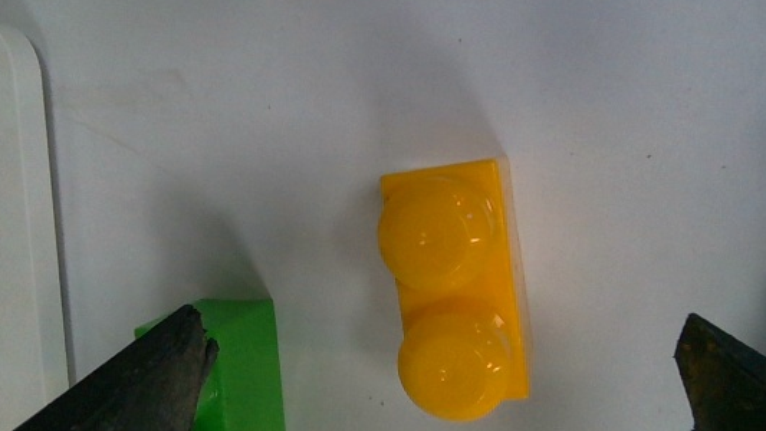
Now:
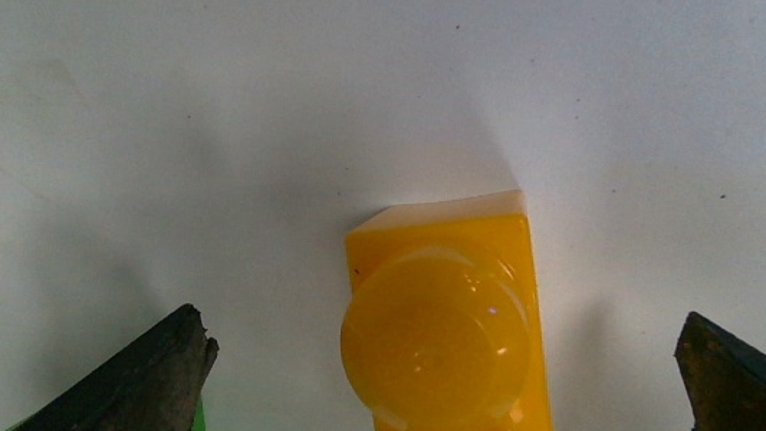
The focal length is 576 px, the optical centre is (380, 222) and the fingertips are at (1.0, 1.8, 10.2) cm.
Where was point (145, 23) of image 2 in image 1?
[238, 41]
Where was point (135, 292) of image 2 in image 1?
[227, 236]
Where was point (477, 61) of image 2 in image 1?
[474, 63]
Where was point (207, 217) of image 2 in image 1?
[281, 179]
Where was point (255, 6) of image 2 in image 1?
[316, 29]
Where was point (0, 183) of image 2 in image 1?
[131, 159]
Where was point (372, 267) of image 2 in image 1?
[398, 195]
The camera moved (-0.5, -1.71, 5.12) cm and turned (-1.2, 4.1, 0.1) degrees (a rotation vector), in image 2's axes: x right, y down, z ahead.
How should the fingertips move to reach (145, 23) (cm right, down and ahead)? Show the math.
In image 1: (238, 41)
Lens distortion: small
Without the rotation = (238, 41) rotated by (1.2, -4.1, -0.1) degrees = (192, 24)
Parallax in x = 192 - 145 = 47 px
Pixels from centre = 192 - 380 = -188 px
Depth = (focal length · move right - pixels from centre · move ahead) / parallax = (576 · (-0.5) - (-188) · 5.12) / 47 = (-288 - (-962.56)) / 47 = 674.56 / 47 = 14.4 cm
Right of the camera = (x - centre x) · depth / focal length = (145 - 380) · 14.4 / 576 = -5.9 cm
Down from the camera = (y - centre y) · depth / focal length = (23 - 222) · 14.4 / 576 = -5.0 cm
Offset = (right, down, depth) - fingertips = (-5.9, -5.0, 14.4) - (1.0, 1.8, 10.2) = (-6.9, -6.8, 4.2) cm
Is that point where the fingertips would close? no
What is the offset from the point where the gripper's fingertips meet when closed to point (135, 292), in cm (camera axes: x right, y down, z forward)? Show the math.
In image 1: (227, 236)
Lens distortion: small
Without the rotation = (227, 236) rotated by (1.2, -4.1, -0.1) degrees = (182, 224)
Parallax in y = 224 - 292 = -68 px
Pixels from centre = 224 - 222 = 2 px
Depth = (focal length · move down - pixels from centre · move ahead) / parallax = (576 · (-1.71) - 2 · 5.12) / (-68) = (-984.96 - 10.24) / (-68) = -995.2 / (-68) = 14.6 cm
Right of the camera = (x - centre x) · depth / focal length = (135 - 380) · 14.6 / 576 = -6.2 cm
Down from the camera = (y - centre y) · depth / focal length = (292 - 222) · 14.6 / 576 = 1.8 cm
Offset = (right, down, depth) - fingertips = (-6.2, 1.8, 14.6) - (1.0, 1.8, 10.2) = (-7.2, 0.0, 4.4) cm
Is that point where the fingertips would close? no
